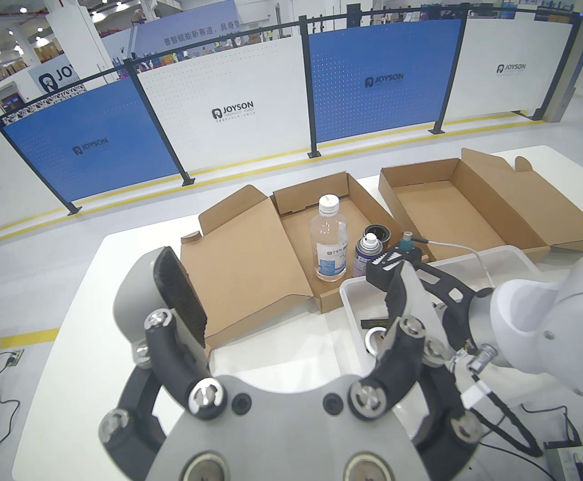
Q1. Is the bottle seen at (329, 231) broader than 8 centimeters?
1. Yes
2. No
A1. 2

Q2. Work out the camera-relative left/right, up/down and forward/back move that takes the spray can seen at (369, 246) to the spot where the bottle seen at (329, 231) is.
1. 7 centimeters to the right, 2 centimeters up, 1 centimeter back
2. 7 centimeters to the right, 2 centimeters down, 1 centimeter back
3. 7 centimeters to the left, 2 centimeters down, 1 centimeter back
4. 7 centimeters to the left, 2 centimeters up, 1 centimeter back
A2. 4

